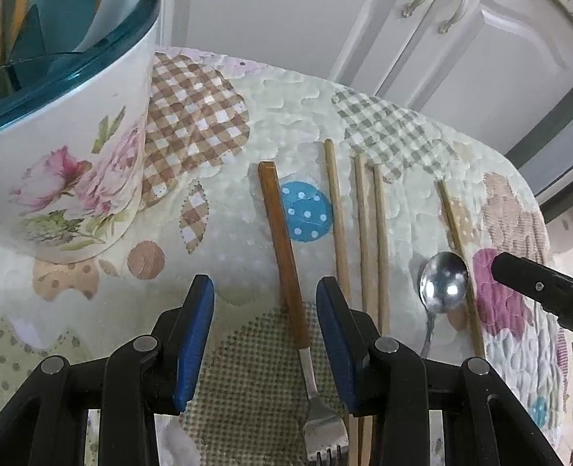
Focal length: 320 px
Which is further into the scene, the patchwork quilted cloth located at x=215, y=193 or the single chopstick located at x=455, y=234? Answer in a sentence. In this photo, of the patchwork quilted cloth located at x=215, y=193 and the single chopstick located at x=455, y=234, the more distant one is the single chopstick.
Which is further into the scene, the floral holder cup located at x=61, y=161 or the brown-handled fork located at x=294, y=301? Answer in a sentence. In this photo, of the floral holder cup located at x=61, y=161 and the brown-handled fork located at x=294, y=301, the more distant one is the brown-handled fork.
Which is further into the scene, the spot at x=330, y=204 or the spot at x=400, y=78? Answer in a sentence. In this photo, of the spot at x=330, y=204 and the spot at x=400, y=78, the more distant one is the spot at x=400, y=78.
